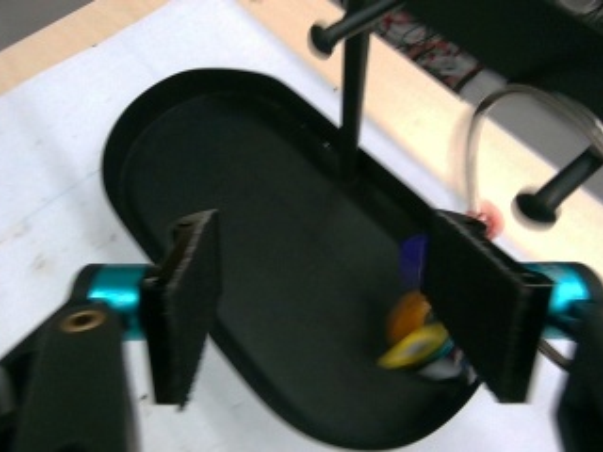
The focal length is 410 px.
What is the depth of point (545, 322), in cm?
7.3
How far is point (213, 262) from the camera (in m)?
0.11
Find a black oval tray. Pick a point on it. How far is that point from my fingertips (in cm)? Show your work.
Where the fingertips would meet: pixel (312, 249), depth ≈ 11.2 cm
Black oval tray: pixel (221, 145), depth ≈ 32.2 cm
Ahead = object depth - fingertip depth = 32.2 - 11.2 = 21.0 cm
Right of the fingertips ≈ -5.5 cm
Down from the fingertips ≈ -6.9 cm
Total distance = √(ahead² + right² + down²) = √(21.0² + (-5.5)² + (-6.9)²) = 22.8 cm
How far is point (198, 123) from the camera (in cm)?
33.4
